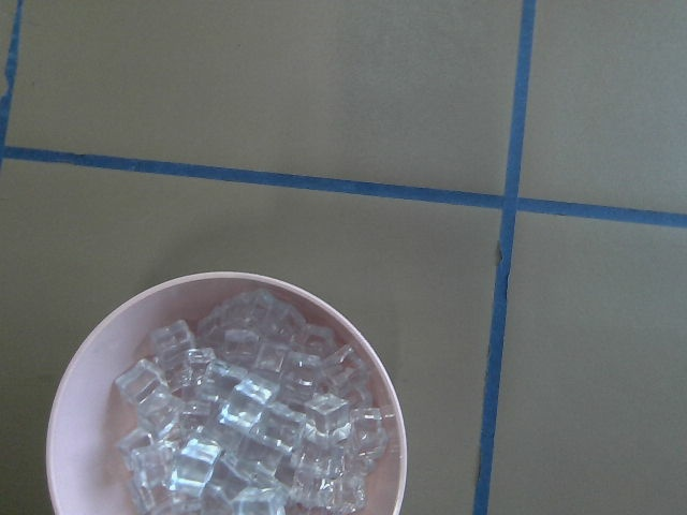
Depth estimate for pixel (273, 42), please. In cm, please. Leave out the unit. 39.0
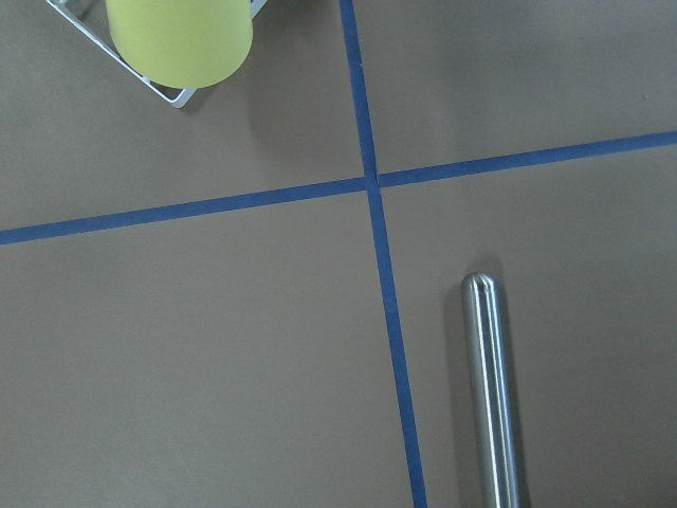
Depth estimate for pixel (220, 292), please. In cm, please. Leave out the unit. 35.0
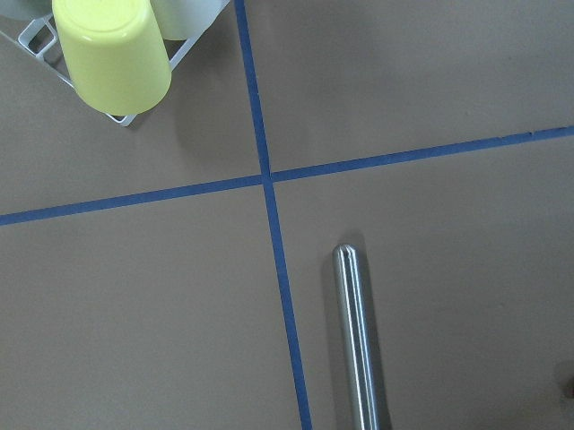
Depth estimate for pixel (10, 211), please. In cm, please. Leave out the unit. 40.1
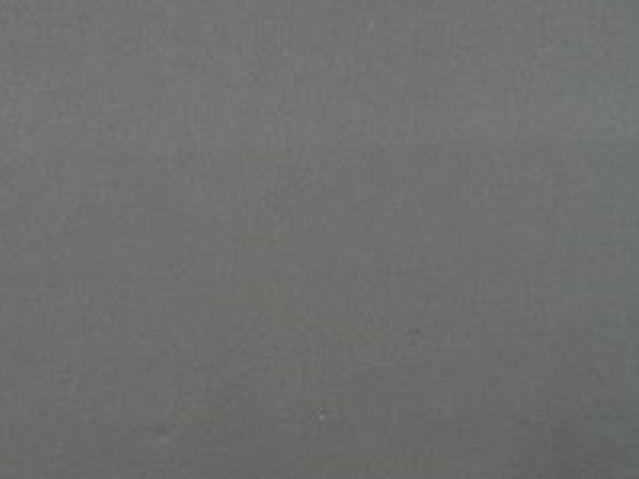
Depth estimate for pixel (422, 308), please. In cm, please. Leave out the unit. 24.5
